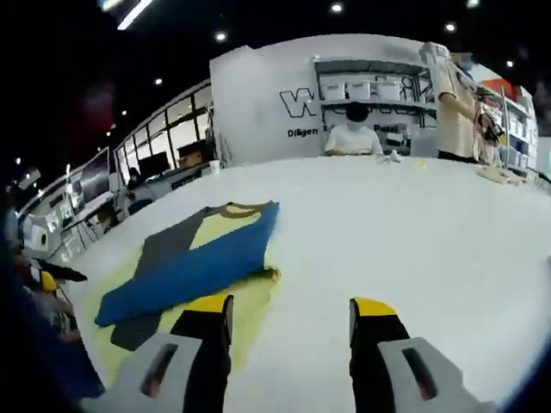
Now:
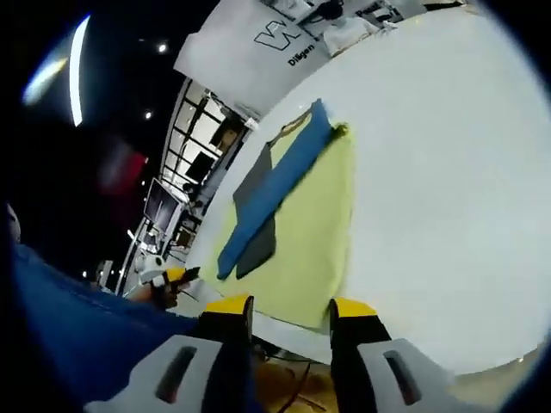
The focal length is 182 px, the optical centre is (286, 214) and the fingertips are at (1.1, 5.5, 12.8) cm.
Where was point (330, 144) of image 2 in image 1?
[252, 278]
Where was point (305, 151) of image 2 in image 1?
[231, 258]
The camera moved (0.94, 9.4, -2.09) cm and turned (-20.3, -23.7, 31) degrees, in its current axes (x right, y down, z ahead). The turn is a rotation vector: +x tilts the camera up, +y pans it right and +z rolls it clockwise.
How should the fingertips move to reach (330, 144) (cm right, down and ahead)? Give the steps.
Match in image 1: (252, 278)
Lens distortion: too large to triangulate
Depth ≈ 24.3 cm
Right of the camera ≈ 6.3 cm
Down from the camera ≈ -10.2 cm
From the fingertips = (right, down, depth) − fingertips = (6.3, -10.2, 24.3) − (1.1, 5.5, 12.8) = (5.2, -15.7, 11.5) cm
If I closed now, would that point be between the fingertips? no
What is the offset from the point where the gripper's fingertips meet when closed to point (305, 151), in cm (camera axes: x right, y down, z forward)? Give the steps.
Match in image 1: (231, 258)
Lens distortion: too large to triangulate
Depth ≈ 27.5 cm
Right of the camera ≈ 3.0 cm
Down from the camera ≈ -10.1 cm
From the fingertips = (right, down, depth) − fingertips = (3.0, -10.1, 27.5) − (1.1, 5.5, 12.8) = (1.9, -15.6, 14.7) cm
If I closed now, would that point be between the fingertips? no
